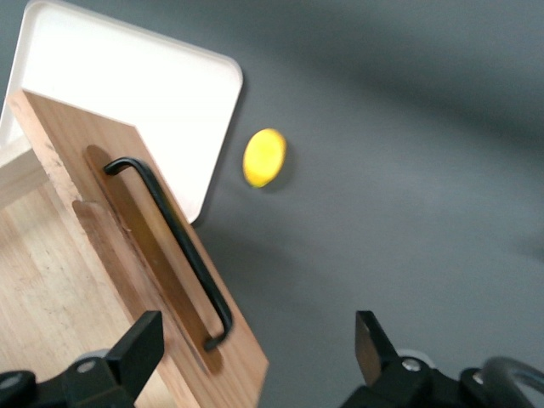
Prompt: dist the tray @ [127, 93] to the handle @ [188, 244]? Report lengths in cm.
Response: 42.8 centimeters

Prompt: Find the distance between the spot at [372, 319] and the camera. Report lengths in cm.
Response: 12.6 centimeters

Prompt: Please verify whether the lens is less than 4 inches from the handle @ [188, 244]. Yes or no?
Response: No

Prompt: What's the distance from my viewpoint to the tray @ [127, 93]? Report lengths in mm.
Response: 517 millimeters

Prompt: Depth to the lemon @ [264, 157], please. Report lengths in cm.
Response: 46.0 centimeters

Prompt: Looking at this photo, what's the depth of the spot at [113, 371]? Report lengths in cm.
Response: 10.4 centimeters

